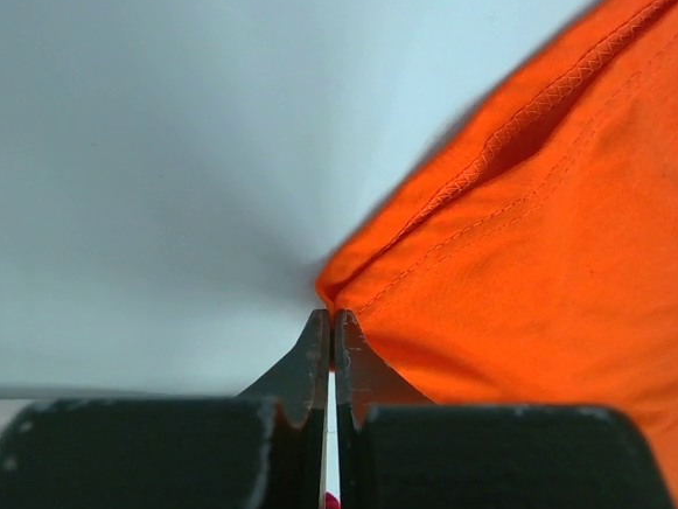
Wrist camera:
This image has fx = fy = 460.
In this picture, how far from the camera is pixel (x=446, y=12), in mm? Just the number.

125

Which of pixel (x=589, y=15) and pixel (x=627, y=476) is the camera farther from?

pixel (x=589, y=15)

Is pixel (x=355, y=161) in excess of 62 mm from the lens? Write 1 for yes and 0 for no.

1

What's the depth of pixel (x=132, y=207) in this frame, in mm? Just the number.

128

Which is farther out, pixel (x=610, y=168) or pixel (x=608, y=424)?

pixel (x=610, y=168)

